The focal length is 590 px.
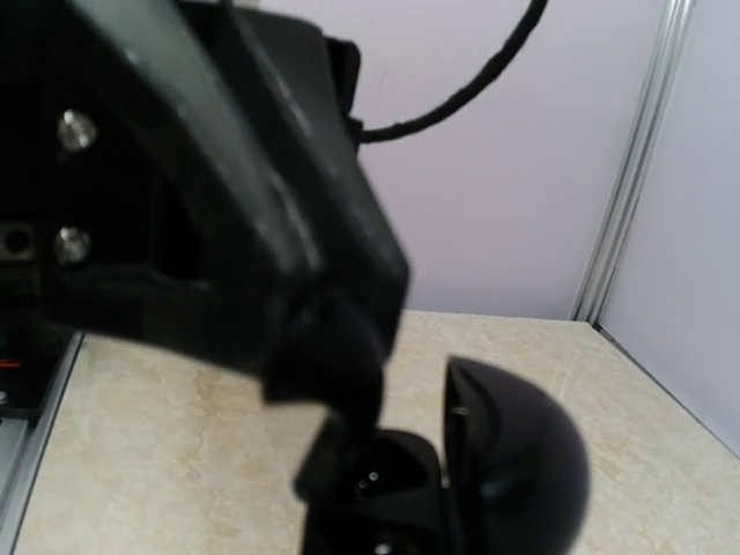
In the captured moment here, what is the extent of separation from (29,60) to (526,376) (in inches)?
26.43

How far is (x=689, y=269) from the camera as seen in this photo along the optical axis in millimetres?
748

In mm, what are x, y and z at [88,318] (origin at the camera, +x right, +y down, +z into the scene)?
(-47, 7, 95)

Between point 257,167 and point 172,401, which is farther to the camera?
point 172,401

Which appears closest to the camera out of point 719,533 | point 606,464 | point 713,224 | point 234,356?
point 234,356

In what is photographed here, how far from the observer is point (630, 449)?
22.91 inches

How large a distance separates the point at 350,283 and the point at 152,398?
0.500 meters

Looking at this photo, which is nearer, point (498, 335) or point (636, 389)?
point (636, 389)

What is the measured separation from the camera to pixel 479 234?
846 mm

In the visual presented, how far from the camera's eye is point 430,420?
570 millimetres

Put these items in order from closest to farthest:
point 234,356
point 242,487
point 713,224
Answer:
point 234,356 < point 242,487 < point 713,224

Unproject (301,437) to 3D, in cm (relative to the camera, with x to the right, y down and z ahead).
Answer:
(-5.5, 14.1, 50.9)

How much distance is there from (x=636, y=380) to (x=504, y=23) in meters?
0.502

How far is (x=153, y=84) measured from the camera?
0.073 m

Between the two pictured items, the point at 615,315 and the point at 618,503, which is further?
the point at 615,315

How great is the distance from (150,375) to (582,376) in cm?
51.5

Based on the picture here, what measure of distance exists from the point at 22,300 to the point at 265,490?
0.275 m

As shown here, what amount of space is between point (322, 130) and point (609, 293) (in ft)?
3.030

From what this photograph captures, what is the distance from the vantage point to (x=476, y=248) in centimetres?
85.4

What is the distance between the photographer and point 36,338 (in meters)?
0.505

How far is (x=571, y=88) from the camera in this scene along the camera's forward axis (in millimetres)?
787

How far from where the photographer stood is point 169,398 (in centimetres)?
52.1

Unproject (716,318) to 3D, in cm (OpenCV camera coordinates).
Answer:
(45.7, 5.3, 69.7)
